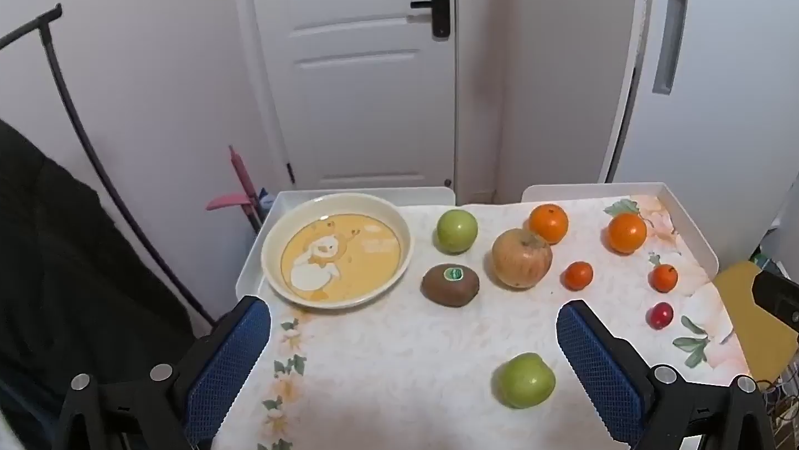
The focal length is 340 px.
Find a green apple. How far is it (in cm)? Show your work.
Position in the image: (458, 227)
Endpoints: (457, 209), (457, 253)
Size in the image = 253 - 209 = 44 px
Real size: about 5.6 cm
Depth = focal length * real size / size in the image = 340 * 5.6 / 44 = 43.3 cm
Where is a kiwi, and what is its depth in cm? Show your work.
Position in the image: (449, 285)
Endpoints: (421, 282), (478, 287)
Size in the image = sqrt((478 - 421)^2 + (287 - 282)^2) = 57 px
Real size: about 6.5 cm
Depth = focal length * real size / size in the image = 340 * 6.5 / 57 = 38.8 cm
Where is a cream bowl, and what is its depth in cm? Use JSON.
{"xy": [348, 202], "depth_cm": 49.3}
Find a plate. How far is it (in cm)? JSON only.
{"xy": [338, 250], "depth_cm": 44.5}
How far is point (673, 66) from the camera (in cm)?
42.0
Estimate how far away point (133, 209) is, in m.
0.59
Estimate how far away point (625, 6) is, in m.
0.40
